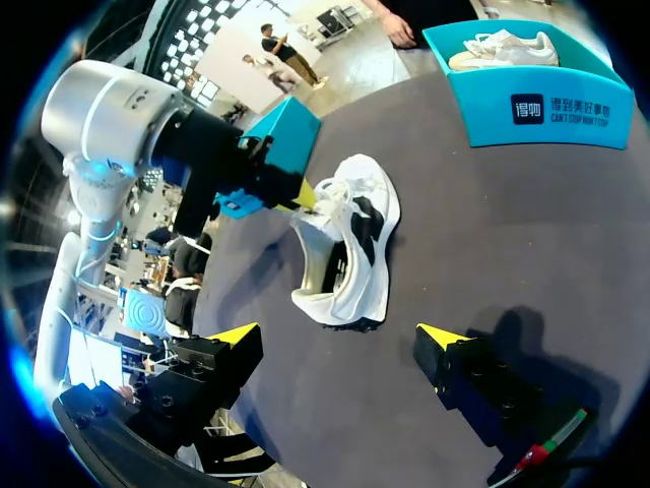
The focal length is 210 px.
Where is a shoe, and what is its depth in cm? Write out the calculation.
Position in the image: (343, 236)
Edge pixels: (297, 233), (385, 246)
Size in the image = √((385 − 297)² + (246 − 233)²) = 89 px
Physical size ≈ 12.4 cm
Distance from the camera = focal length × physical size / size in the image = 210 × 12.4 / 89 = 29.3 cm
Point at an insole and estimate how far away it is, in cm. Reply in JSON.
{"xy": [337, 264], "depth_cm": 30.7}
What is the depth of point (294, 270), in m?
0.43
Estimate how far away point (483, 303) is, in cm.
20.5
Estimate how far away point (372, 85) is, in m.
2.08
